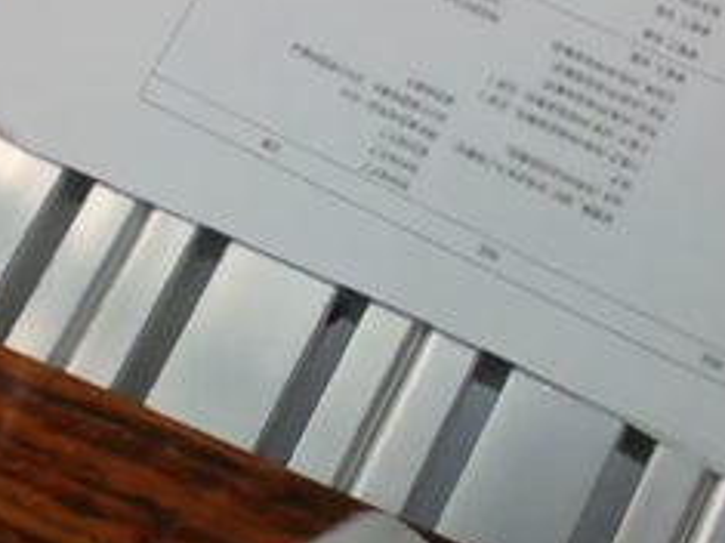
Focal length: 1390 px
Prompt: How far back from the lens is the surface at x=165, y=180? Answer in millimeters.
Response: 359

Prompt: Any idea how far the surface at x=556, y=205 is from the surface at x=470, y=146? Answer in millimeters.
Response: 27

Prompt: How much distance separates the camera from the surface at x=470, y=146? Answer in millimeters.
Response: 360

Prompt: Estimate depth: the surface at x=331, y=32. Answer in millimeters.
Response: 370

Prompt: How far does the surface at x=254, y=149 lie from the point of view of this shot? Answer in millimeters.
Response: 361

